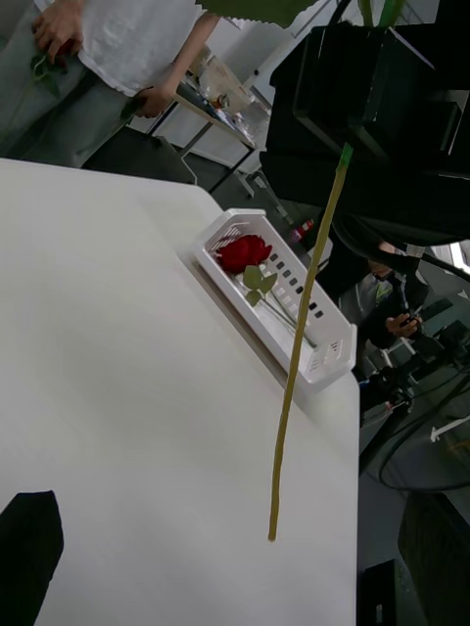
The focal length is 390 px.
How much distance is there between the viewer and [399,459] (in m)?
3.431

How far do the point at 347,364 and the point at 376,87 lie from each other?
0.625 m

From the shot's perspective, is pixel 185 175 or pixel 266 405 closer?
pixel 266 405

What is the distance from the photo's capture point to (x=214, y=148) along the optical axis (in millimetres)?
4194

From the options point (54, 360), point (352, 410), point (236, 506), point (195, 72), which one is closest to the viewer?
point (54, 360)

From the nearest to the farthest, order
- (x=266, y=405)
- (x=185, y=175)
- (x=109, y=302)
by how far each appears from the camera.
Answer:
1. (x=109, y=302)
2. (x=266, y=405)
3. (x=185, y=175)

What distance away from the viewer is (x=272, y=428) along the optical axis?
58.7 centimetres

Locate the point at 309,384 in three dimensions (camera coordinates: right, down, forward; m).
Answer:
(0.138, 0.129, 0.692)

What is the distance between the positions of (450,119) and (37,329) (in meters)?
0.367

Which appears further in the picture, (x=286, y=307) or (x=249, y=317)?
(x=286, y=307)

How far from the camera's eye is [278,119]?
0.157m

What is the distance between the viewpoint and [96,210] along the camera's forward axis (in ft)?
1.922

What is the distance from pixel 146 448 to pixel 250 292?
0.442 meters

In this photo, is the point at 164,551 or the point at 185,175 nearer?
the point at 164,551

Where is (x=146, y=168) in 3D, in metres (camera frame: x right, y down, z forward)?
(-0.683, -1.145, 3.020)

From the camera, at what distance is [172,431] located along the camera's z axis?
42.3 cm

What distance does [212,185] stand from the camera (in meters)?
4.059

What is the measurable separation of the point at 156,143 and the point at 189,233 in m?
3.180

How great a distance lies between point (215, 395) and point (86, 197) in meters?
0.360

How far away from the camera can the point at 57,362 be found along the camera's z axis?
1.194 feet

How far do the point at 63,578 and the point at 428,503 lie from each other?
269mm

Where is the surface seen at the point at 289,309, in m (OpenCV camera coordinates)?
(0.136, -0.009, 0.928)

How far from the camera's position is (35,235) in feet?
1.468
